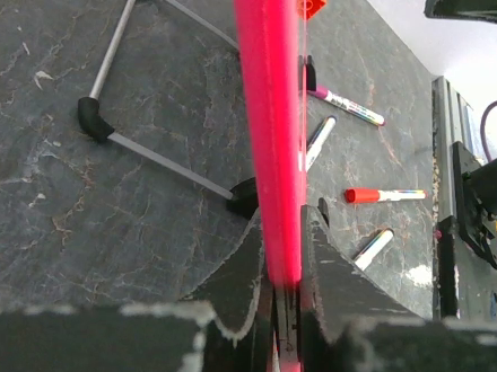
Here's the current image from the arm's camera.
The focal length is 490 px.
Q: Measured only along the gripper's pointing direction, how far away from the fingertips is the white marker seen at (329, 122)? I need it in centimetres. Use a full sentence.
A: The axial distance from the jaws to the white marker seen at (329, 122) is 22.6 cm.
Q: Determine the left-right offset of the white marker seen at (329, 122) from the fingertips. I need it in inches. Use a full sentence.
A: To be in line with the white marker seen at (329, 122), the fingertips should slide 1.3 in to the right.
